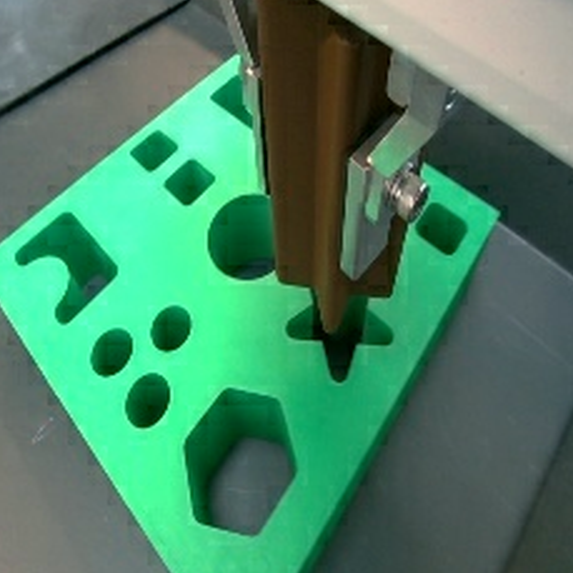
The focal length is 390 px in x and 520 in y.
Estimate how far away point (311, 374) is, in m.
0.197
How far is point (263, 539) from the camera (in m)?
0.163
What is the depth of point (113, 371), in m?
0.222
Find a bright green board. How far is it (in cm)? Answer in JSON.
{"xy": [168, 221], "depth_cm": 24.5}
